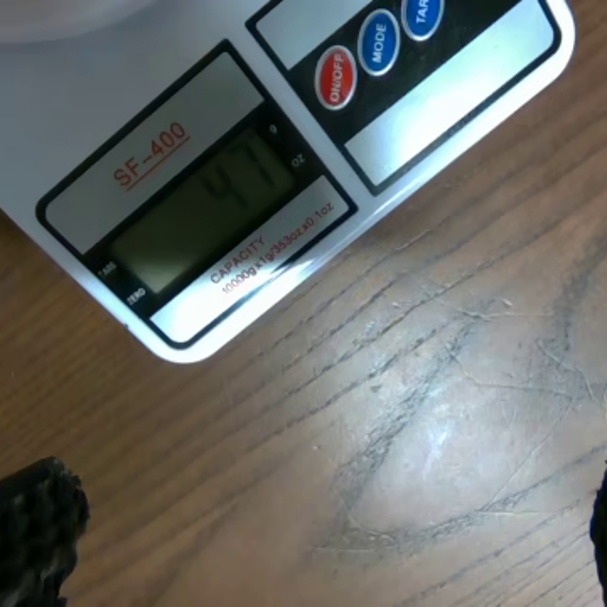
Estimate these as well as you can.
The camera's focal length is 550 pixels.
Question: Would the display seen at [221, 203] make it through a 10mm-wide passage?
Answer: no

